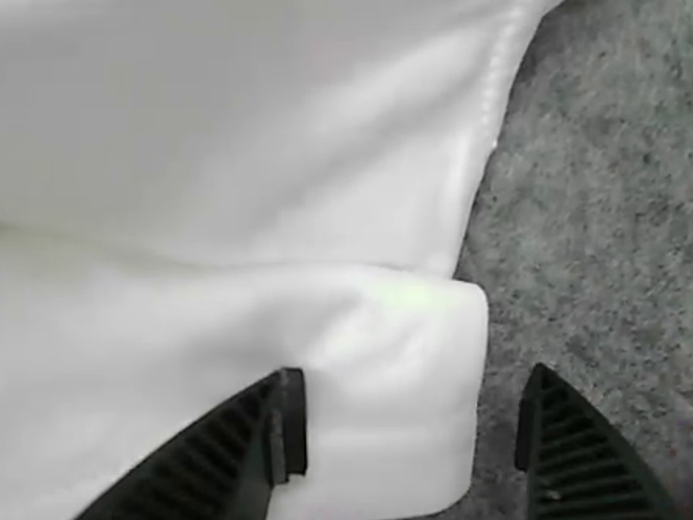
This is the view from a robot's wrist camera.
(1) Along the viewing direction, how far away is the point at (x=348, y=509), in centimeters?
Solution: ~15.1 centimeters
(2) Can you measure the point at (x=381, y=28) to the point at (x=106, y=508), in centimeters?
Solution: ~9.7 centimeters
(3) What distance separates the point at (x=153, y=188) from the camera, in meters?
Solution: ~0.140 meters
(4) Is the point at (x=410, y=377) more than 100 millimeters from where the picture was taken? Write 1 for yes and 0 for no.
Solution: 1
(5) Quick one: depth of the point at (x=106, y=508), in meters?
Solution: ~0.106 meters
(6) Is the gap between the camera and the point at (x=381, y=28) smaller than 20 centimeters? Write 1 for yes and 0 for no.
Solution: 1
